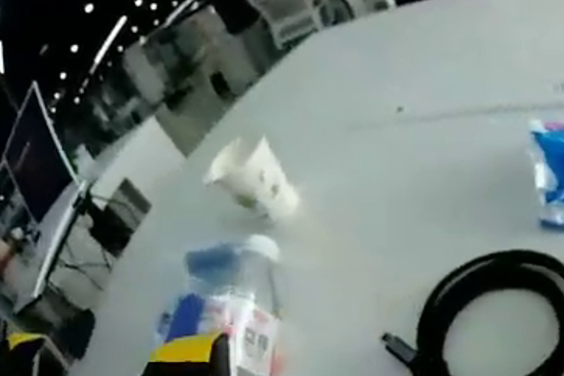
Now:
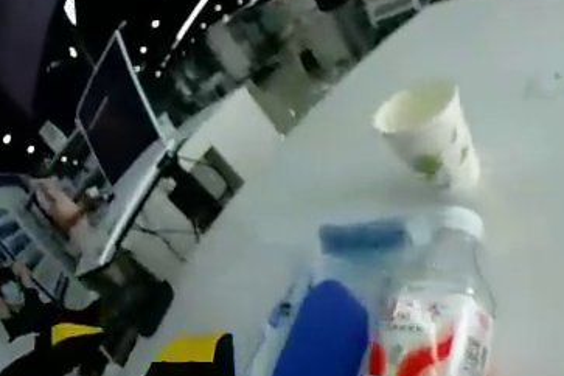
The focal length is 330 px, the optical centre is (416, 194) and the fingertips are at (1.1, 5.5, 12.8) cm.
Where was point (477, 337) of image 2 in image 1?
[253, 328]
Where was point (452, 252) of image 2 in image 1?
[250, 269]
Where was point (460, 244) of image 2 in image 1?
[257, 263]
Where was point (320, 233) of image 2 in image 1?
[186, 259]
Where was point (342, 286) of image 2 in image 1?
[199, 298]
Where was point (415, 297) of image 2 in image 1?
[220, 301]
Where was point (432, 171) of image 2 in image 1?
[252, 205]
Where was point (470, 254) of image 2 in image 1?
[265, 270]
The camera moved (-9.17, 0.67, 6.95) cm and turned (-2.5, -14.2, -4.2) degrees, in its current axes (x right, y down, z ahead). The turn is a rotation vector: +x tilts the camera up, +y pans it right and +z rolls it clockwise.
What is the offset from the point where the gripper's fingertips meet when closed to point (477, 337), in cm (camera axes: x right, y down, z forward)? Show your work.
Match in image 1: (253, 328)
Lens distortion: too large to triangulate
Estimated depth ≈ 14.2 cm
Right of the camera ≈ 2.8 cm
Down from the camera ≈ 6.7 cm
From the fingertips = (right, down, depth) − fingertips = (2.8, 6.7, 14.2) − (1.1, 5.5, 12.8) = (1.7, 1.2, 1.4) cm
Between the fingers? maybe
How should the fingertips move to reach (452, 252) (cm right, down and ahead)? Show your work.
Match in image 1: (250, 269)
Lens distortion: too large to triangulate
Estimated depth ≈ 18.7 cm
Right of the camera = (x − centre x) × depth / focal length = (452 − 416) × 18.7 / 330 = 2.0 cm
Down from the camera = (y − centre y) × depth / focal length = (252 − 194) × 18.7 / 330 = 3.3 cm
From the fingertips = (right, down, depth) − fingertips = (2.0, 3.3, 18.7) − (1.1, 5.5, 12.8) = (0.9, -2.2, 5.9) cm
Between the fingers? no
